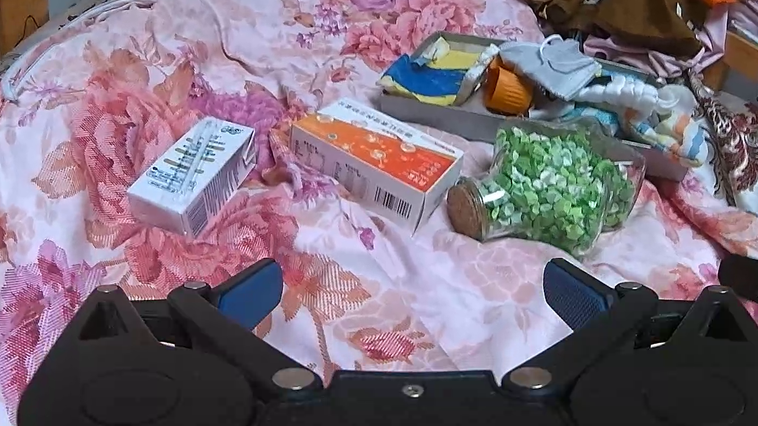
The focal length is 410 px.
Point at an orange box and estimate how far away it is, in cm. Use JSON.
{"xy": [376, 159], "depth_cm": 31.0}
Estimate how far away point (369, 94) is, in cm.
48.3
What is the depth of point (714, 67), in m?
0.548
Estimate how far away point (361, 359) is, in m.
0.179
